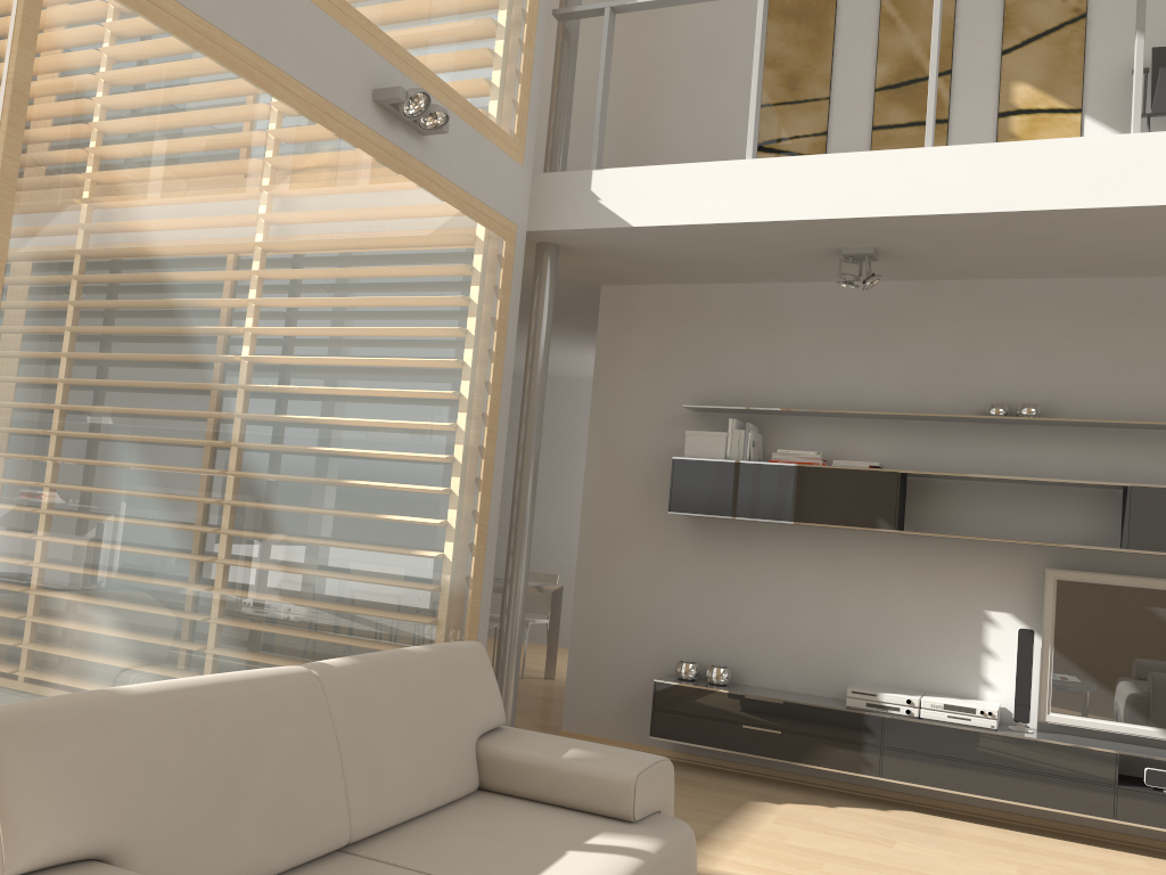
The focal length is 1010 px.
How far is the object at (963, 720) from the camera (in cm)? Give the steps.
Edge pixels: (919, 712), (998, 724)
Actual size ≈ 38.6 cm
Size in the image = √((998 - 919)² + (724 - 712)²) = 80 px
Distance from the camera = focal length × actual size / size in the image = 1010 × 38.6 / 80 = 487.3 cm
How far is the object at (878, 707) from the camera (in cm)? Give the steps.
Edge pixels: (845, 702), (919, 711)
Actual size ≈ 37.1 cm
Size in the image = √((919 - 845)² + (711 - 702)²) = 75 px
Distance from the camera = focal length × actual size / size in the image = 1010 × 37.1 / 75 = 499.6 cm
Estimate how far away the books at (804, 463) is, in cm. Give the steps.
Edge pixels: (770, 461), (828, 463)
Actual size ≈ 31.0 cm
Size in the image = √((828 - 770)² + (463 - 461)²) = 58 px
Distance from the camera = focal length × actual size / size in the image = 1010 × 31.0 / 58 = 539.8 cm
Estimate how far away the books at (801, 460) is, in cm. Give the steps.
Edge pixels: (771, 457), (826, 462)
Actual size ≈ 29.2 cm
Size in the image = √((826 - 771)² + (462 - 457)²) = 55 px
Distance from the camera = focal length × actual size / size in the image = 1010 × 29.2 / 55 = 536.2 cm
